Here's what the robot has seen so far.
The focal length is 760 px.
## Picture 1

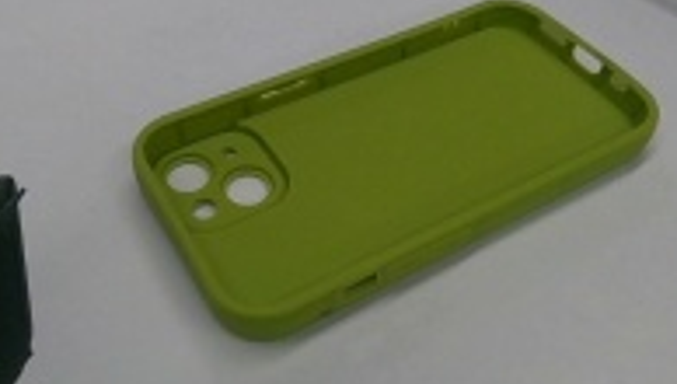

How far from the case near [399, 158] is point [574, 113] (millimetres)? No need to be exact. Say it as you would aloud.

Sixty-three millimetres

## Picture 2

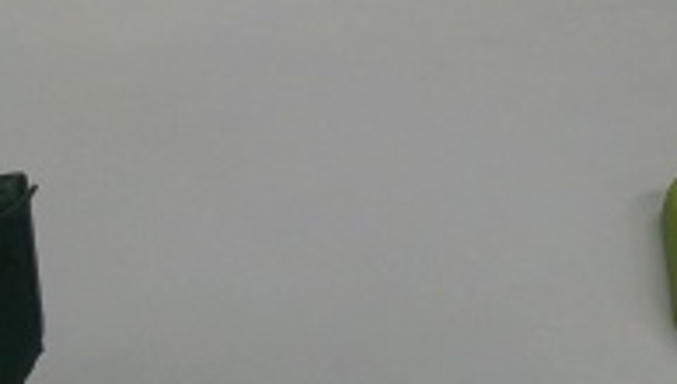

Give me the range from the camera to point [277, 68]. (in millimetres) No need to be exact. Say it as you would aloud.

Three hundred seventeen millimetres

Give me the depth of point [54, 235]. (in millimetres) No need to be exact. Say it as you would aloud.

Two hundred twenty millimetres

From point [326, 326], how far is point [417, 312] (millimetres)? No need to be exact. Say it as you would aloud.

Twenty-six millimetres

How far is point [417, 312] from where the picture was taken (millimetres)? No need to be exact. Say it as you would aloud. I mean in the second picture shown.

Two hundred eleven millimetres

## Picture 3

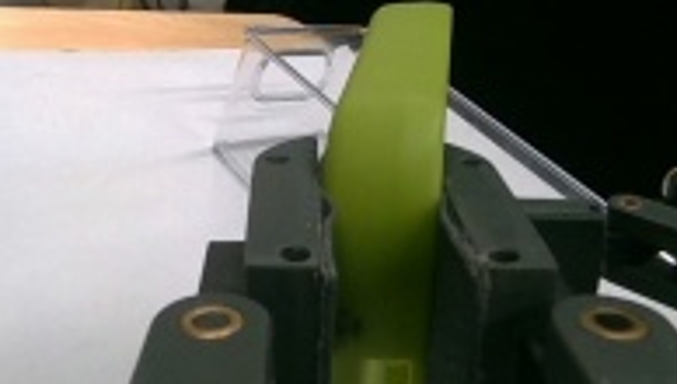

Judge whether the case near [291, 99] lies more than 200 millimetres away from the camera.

Yes

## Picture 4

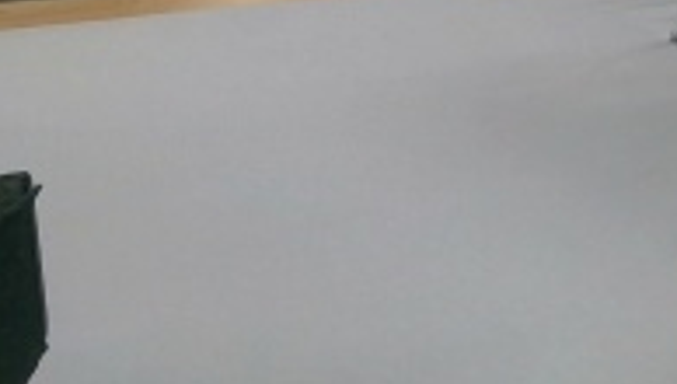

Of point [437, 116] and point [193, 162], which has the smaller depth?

Point [193, 162]

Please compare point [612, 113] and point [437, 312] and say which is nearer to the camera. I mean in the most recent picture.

Point [437, 312]

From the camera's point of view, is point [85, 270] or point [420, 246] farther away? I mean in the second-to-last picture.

Point [85, 270]

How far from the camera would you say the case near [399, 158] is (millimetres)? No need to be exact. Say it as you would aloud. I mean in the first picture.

Two hundred thirty-three millimetres

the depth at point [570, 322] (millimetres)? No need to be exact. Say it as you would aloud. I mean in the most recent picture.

Two hundred thirty-eight millimetres

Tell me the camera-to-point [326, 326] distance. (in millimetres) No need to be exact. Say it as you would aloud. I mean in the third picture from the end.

Two hundred four millimetres

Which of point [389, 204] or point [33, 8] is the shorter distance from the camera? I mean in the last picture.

Point [389, 204]

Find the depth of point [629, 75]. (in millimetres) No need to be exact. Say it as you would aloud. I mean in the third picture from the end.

Three hundred forty-four millimetres

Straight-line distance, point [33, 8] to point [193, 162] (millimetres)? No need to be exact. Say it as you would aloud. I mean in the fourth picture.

Two hundred thirty-six millimetres

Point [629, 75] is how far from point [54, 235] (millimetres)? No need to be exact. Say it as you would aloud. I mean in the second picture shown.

Two hundred fifty-five millimetres

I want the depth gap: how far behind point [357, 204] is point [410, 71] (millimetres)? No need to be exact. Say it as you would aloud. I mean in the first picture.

Forty millimetres

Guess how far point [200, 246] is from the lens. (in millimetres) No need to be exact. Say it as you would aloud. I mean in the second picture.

Two hundred twenty-four millimetres

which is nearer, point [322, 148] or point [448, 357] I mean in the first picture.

Point [448, 357]

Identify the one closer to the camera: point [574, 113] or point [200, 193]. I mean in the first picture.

Point [200, 193]

